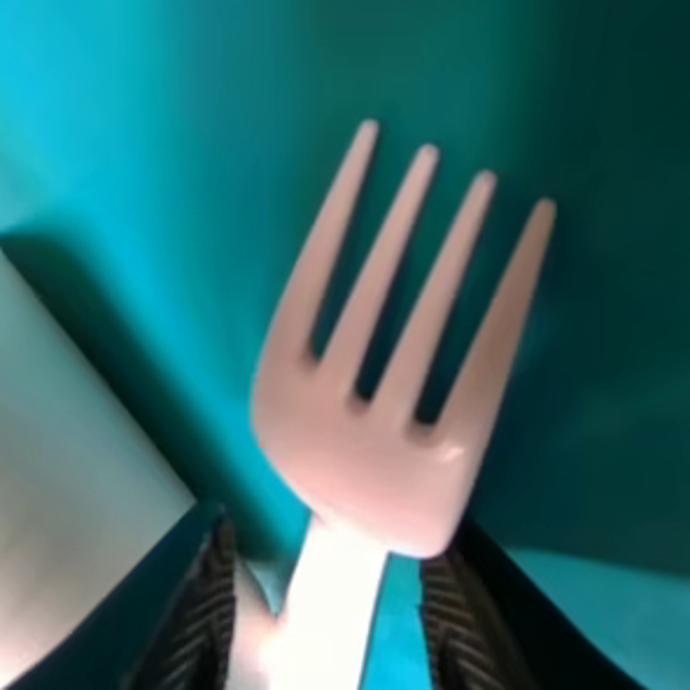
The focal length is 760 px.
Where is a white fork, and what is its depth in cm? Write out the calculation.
Location: (383, 469)
Edge pixels: (254, 382), (481, 458)
Size in the image = sqrt((481 - 254)^2 + (458 - 382)^2) = 239 px
Actual size ≈ 2.6 cm
Depth = focal length * actual size / size in the image = 760 * 2.6 / 239 = 8.3 cm
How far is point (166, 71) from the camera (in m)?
0.080
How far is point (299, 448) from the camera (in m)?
0.084
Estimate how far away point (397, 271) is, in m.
0.076
